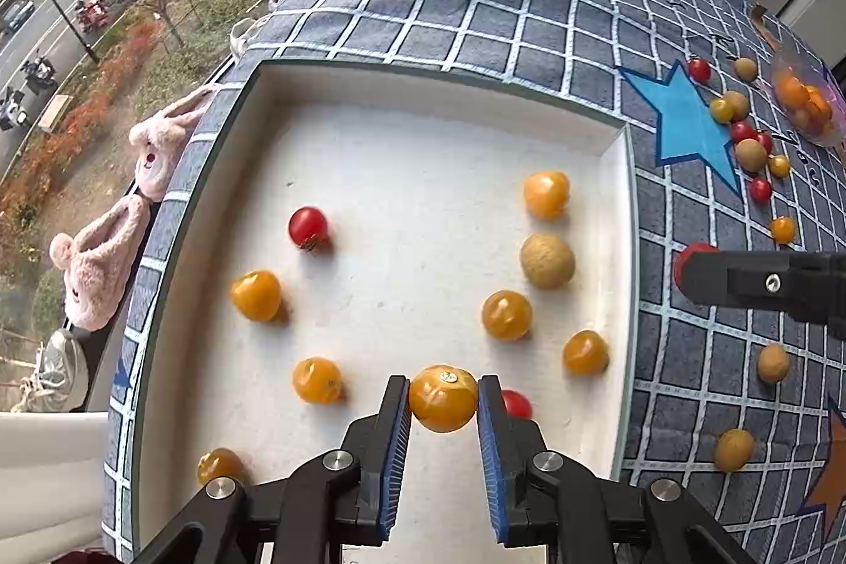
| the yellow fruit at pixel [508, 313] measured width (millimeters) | 23 |
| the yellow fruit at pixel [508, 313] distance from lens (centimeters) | 17 |
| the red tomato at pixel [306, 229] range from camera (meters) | 0.17 |
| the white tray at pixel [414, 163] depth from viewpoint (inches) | 8 |
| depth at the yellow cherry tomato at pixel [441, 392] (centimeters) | 11 |
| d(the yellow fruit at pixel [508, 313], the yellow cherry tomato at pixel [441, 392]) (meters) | 0.06 |
